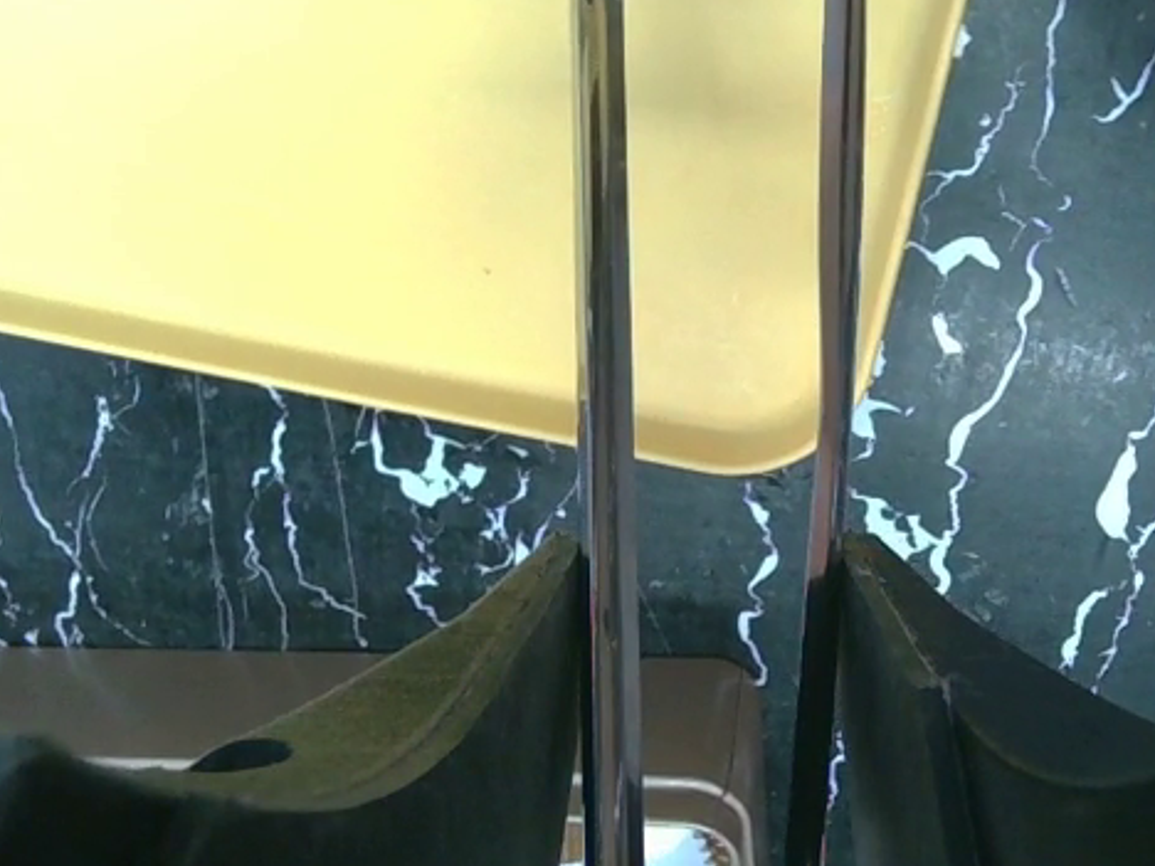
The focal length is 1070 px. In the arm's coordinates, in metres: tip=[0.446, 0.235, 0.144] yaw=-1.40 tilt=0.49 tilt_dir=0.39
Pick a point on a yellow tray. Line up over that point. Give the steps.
Yellow tray: pixel (136, 114)
Where the gripper would land: (768, 302)
Gap right in the picture ≈ -0.151 m
Gap up in the picture ≈ 0.043 m
Picture right, in the arm's axes = (cos(yaw), sin(yaw)) = (cos(-1.40), sin(-1.40)) = (0.170, -0.985)
Picture up, in the arm's axes = (-sin(yaw), cos(yaw)) = (0.985, 0.170)
Move = gap right × picture right + gap up × picture up = -0.151 × (0.170, -0.985) + 0.043 × (0.985, 0.170) = (0.017, 0.156) m
Target = tip + move = (0.446, 0.235) + (0.017, 0.156) = (0.463, 0.391) m
Distance to move = √(0.017² + 0.156²) = 0.157 m
Lined up to begin with (within 0.02 m)? 0.157 ≥ 0.02, so no
